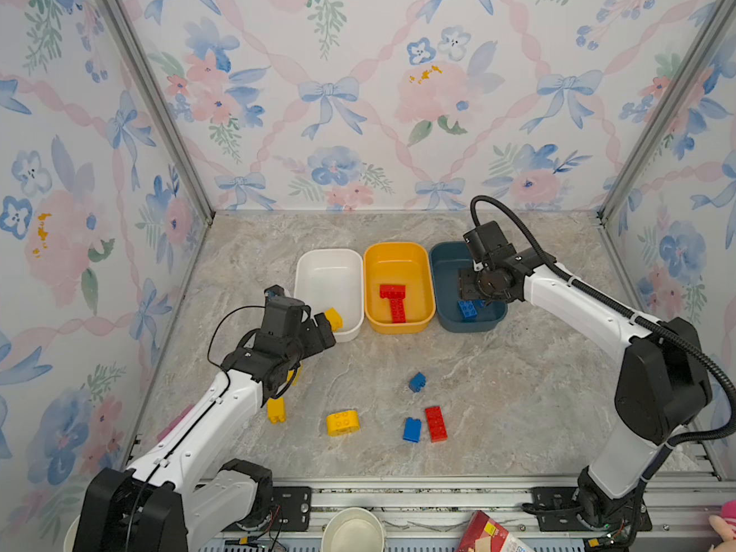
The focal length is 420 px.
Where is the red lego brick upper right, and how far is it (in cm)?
(386, 291), 102.8 cm
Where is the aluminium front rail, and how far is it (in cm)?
(417, 515), 75.5 cm
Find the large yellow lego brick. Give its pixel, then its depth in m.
(345, 422), 0.821 m
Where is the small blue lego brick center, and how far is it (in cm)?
(419, 380), 89.7 cm
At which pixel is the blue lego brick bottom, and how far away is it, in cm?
(412, 432), 83.6 cm
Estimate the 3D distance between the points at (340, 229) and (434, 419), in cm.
58.3
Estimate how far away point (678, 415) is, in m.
0.484
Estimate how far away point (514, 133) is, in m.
1.070
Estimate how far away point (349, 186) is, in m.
1.196
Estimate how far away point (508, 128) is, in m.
1.054
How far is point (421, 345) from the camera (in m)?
0.964
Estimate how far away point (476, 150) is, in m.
1.105
